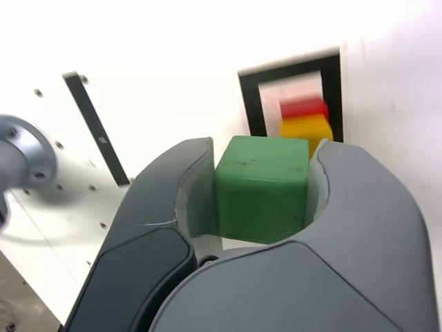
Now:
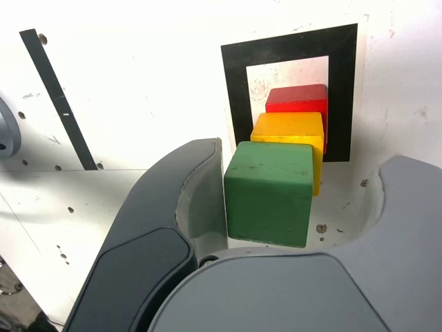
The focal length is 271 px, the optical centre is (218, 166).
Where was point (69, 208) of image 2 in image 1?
[101, 224]
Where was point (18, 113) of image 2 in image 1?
[56, 143]
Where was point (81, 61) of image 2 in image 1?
[117, 94]
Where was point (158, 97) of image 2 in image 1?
[186, 117]
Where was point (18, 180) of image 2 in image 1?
[52, 205]
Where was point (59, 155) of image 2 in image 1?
[93, 177]
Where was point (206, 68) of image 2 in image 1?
[226, 90]
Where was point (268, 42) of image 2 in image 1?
[274, 66]
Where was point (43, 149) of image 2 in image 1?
[78, 173]
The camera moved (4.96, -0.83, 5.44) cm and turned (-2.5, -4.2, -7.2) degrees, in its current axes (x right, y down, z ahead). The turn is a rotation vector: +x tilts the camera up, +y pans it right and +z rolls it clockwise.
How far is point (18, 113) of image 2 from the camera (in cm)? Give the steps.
Same point in image 1: (56, 143)
Lens distortion: small
Corrected for the turn = (56, 143) rotated by (2.5, 4.2, 7.2) degrees = (86, 114)
Parallax in x = 86 − 18 = 68 px
Pixels from centre = 86 − 218 = -132 px
Depth = (focal length × move right − pixels from centre × move ahead) / parallax = (271 × 4.96 − (-132) × 5.44) / 68 = (1344.16 − (-718.08)) / 68 = 2062.24 / 68 = 30.3 cm
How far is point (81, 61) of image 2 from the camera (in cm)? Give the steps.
Same point in image 1: (117, 94)
Lens distortion: small
Corrected for the turn = (117, 94) rotated by (2.5, 4.2, 7.2) degrees = (148, 72)
Parallax in x = 148 − 81 = 67 px
Pixels from centre = 148 − 218 = -70 px
Depth = (focal length × move right − pixels from centre × move ahead) / parallax = (271 × 4.96 − (-70) × 5.44) / 67 = (1344.16 − (-380.8)) / 67 = 1724.96 / 67 = 25.7 cm
